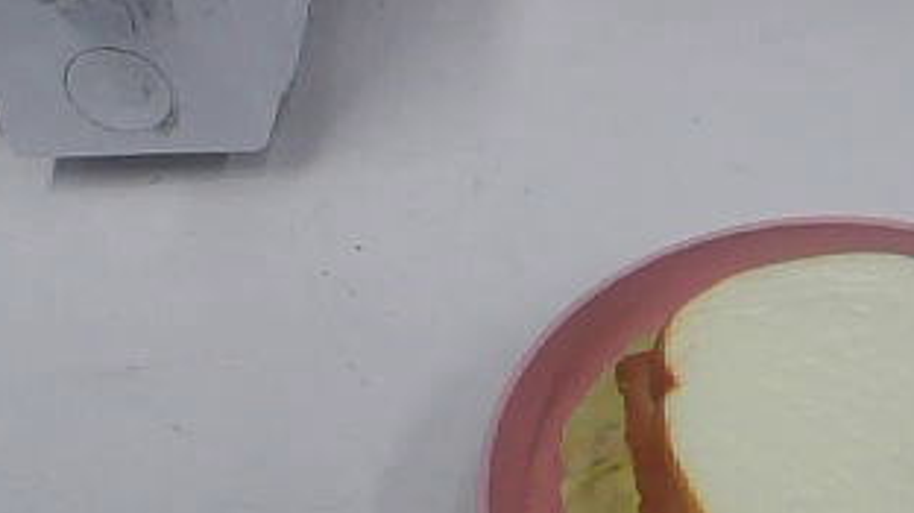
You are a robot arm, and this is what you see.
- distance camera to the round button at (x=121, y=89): 50.3cm.
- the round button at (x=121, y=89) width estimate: 3.6cm.
